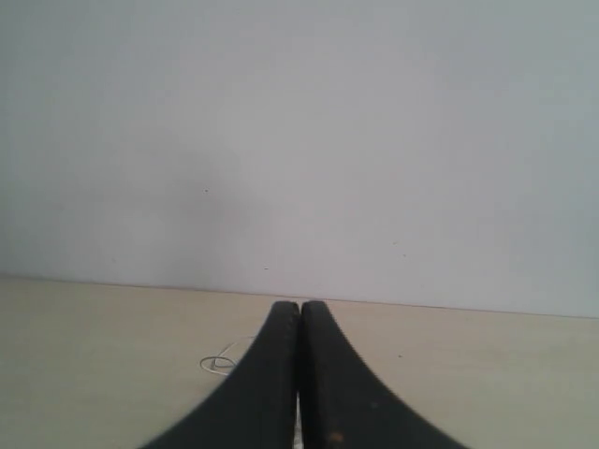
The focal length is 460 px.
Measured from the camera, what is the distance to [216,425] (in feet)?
0.216

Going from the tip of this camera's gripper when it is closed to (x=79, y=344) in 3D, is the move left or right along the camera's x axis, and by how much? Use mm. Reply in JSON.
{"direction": "left", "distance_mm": 274}

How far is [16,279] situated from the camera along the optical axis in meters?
0.780

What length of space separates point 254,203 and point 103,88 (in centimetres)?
27.3

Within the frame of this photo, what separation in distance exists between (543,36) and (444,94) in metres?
0.133

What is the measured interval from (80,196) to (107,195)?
1.73 inches

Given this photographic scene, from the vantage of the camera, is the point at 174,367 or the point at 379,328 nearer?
the point at 174,367

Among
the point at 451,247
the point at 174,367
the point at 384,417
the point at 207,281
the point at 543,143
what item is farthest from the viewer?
the point at 207,281

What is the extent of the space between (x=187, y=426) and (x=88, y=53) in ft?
2.310

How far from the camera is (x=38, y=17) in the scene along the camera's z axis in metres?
0.654

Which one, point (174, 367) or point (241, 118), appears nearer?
point (174, 367)

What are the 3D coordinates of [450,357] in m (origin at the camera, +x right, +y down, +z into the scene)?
(0.188, 0.187, 0.574)

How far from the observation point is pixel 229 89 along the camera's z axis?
0.650 metres

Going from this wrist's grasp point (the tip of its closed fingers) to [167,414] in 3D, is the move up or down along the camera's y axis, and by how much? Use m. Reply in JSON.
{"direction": "down", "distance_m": 0.175}

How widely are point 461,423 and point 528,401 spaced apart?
0.091 meters

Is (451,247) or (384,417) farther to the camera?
(451,247)

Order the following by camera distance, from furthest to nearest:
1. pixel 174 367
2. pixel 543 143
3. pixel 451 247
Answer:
pixel 451 247, pixel 543 143, pixel 174 367

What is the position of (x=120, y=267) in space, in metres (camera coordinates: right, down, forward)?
(-0.291, 0.099, 0.760)

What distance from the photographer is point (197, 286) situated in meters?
0.752

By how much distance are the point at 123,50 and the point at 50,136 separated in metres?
0.181

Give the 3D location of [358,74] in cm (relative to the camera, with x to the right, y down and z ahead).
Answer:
(8.1, -17.8, 62.1)

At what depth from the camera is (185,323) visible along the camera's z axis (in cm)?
64.2

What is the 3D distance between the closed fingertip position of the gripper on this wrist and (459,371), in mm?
494

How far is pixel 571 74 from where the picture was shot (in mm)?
589

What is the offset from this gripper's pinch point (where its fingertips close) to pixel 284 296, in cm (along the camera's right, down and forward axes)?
(-2.2, 11.2, 61.4)

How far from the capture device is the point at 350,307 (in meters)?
0.702

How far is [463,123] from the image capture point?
623 millimetres
